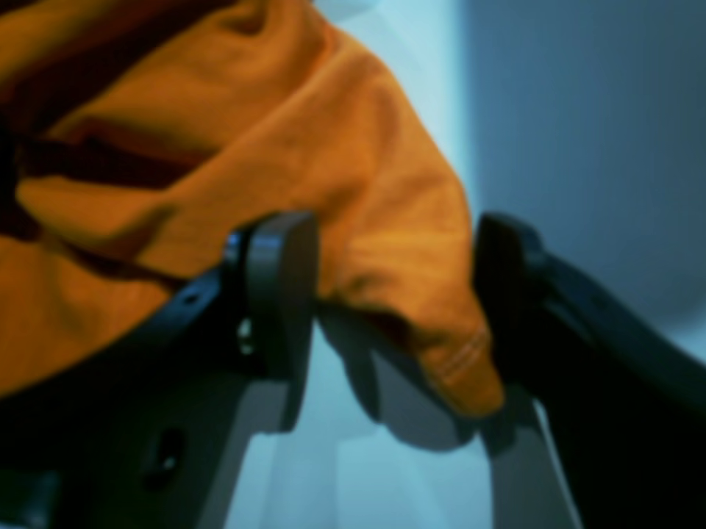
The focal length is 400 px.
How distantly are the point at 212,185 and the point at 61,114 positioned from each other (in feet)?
0.14

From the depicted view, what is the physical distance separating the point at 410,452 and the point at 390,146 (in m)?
0.08

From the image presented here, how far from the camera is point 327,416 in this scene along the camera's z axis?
11.4 centimetres

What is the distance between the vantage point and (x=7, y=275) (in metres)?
0.12

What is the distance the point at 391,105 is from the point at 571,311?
0.237ft

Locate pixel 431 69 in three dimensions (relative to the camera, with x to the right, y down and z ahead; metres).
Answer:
(0.028, -0.068, 0.139)

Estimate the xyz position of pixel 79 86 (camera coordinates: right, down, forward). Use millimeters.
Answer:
(-69, -45, 109)

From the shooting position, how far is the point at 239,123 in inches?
4.33

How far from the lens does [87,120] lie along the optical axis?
0.11 m

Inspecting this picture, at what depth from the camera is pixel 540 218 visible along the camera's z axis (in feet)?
0.39

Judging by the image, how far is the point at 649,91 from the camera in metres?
0.12

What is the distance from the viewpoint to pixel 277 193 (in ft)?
0.35

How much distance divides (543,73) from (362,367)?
11.4 cm

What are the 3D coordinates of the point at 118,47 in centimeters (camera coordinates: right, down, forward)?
(-5.9, -5.5, 10.9)

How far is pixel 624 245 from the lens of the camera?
0.364 feet

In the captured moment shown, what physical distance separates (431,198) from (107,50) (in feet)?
0.30

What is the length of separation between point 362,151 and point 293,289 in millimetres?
46

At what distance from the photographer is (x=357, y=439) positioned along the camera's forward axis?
0.11 meters
